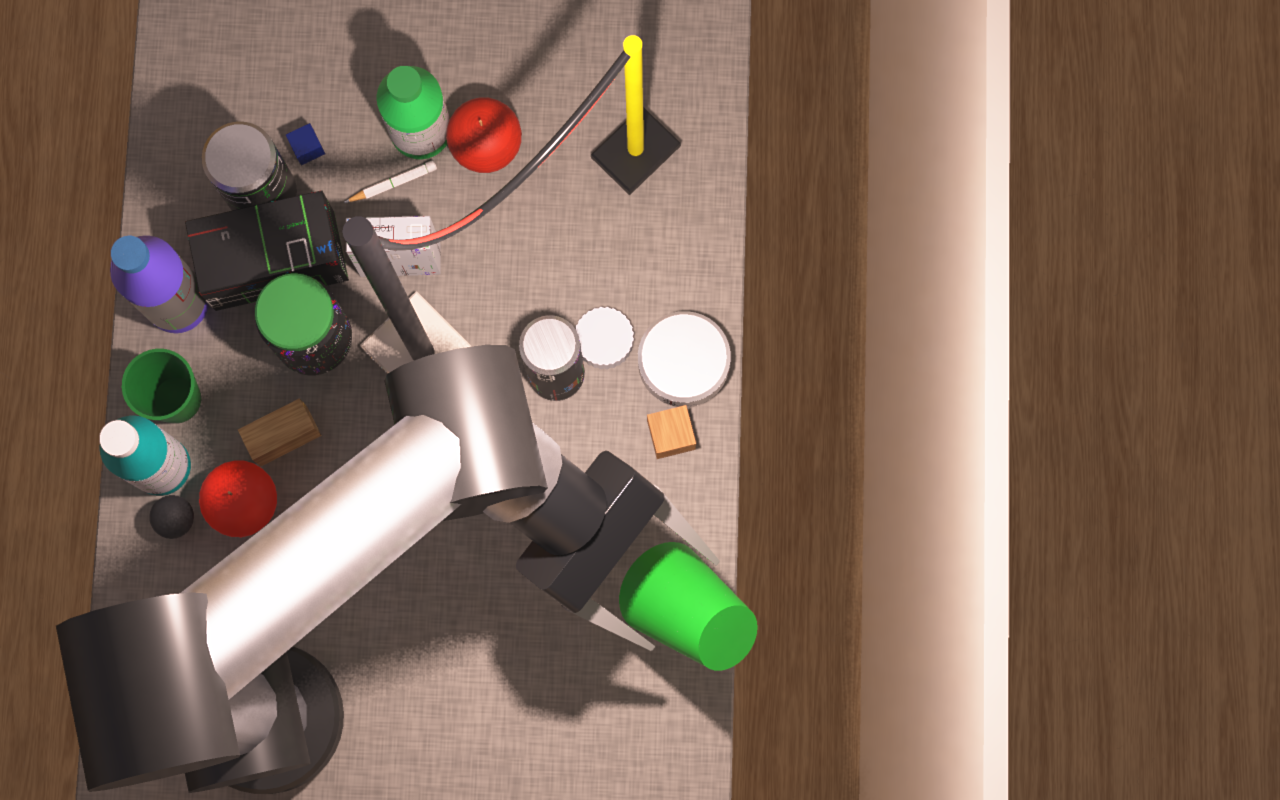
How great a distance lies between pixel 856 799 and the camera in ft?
9.205

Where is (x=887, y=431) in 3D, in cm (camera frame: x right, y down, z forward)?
(30.2, 3.8, 259.4)

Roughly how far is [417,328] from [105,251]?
1.245 m

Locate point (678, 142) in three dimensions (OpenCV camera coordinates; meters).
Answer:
(0.036, -0.242, 2.001)

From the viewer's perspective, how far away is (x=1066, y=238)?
294.0cm

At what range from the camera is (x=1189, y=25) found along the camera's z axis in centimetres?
299.4

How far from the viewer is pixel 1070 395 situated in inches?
114.20

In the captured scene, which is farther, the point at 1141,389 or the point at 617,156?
the point at 1141,389

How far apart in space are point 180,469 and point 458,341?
0.277 meters

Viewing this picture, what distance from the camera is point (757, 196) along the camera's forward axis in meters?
2.954

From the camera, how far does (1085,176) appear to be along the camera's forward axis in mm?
2956

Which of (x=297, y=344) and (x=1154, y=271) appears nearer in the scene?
(x=297, y=344)

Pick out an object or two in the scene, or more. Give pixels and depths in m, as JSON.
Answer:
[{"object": "can", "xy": [684, 359], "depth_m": 1.942}]

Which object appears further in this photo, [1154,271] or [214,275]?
[1154,271]

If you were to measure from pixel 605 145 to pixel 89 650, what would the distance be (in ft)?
2.627

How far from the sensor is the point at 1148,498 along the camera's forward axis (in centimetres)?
287.5

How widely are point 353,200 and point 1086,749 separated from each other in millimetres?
1351

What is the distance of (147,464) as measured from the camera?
72.48 inches
